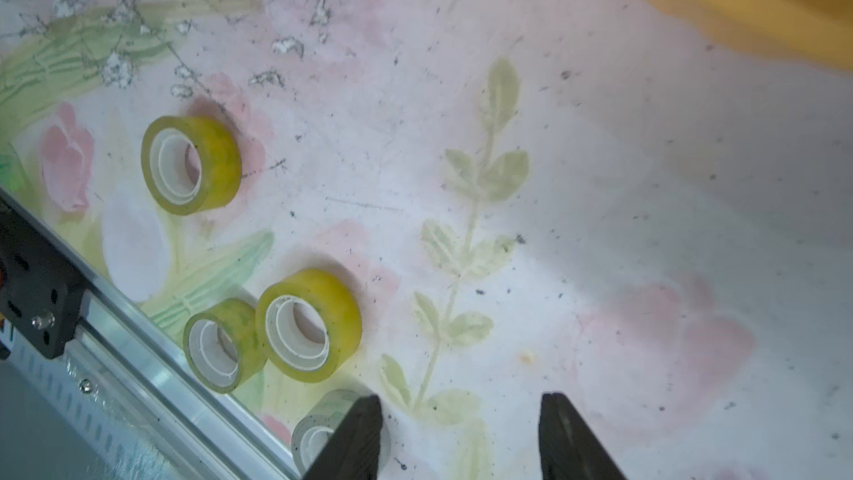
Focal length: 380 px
- fingers -> the tape roll at [185, 182]: lateral, vertical, depth?
- left by 14.4 centimeters; up by 0.7 centimeters; forward by 11.9 centimeters
